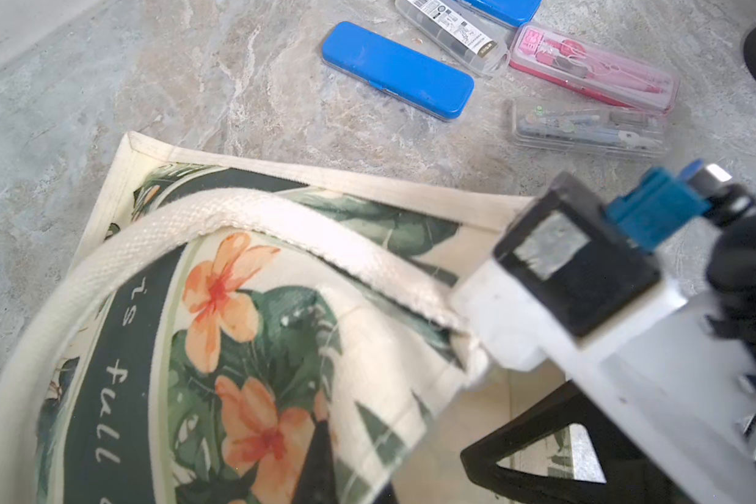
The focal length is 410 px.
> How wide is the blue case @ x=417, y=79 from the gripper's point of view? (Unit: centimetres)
5.2 cm
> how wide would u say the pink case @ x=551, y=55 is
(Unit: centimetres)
4.9 cm
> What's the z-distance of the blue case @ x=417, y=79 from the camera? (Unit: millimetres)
411 mm
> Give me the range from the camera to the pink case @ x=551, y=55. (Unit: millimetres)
413 mm
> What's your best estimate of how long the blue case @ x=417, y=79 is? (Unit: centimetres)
15.9 cm
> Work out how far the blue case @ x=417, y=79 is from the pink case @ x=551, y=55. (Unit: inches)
5.4 in
